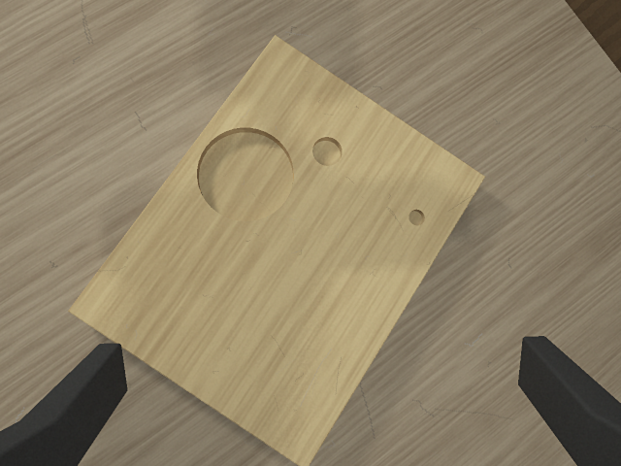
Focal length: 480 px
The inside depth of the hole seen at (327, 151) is 5 mm.
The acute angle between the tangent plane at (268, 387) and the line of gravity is 90°.
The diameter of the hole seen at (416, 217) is 8 mm.
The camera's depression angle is 80°.
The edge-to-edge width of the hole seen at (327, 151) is 14 mm.
